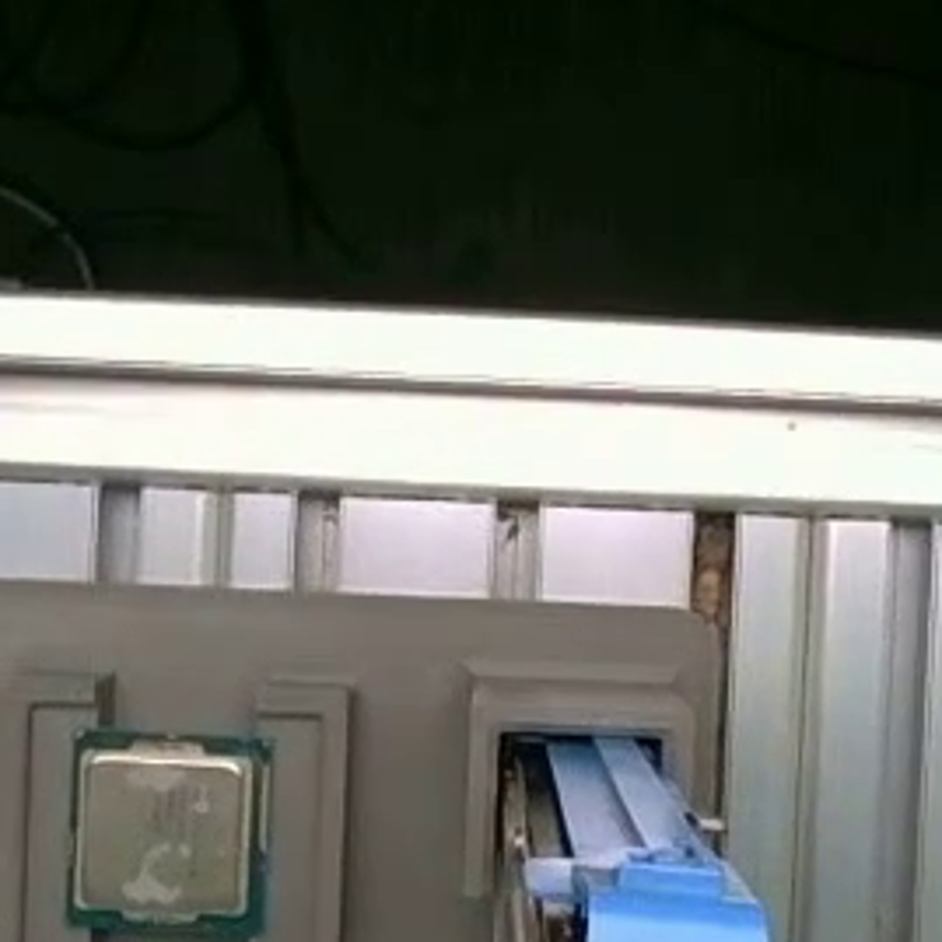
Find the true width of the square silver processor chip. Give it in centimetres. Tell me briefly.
In reality, the square silver processor chip is 3.4 centimeters wide.
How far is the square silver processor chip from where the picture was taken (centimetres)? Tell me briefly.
From the lens, the square silver processor chip is about 25.7 centimeters away.
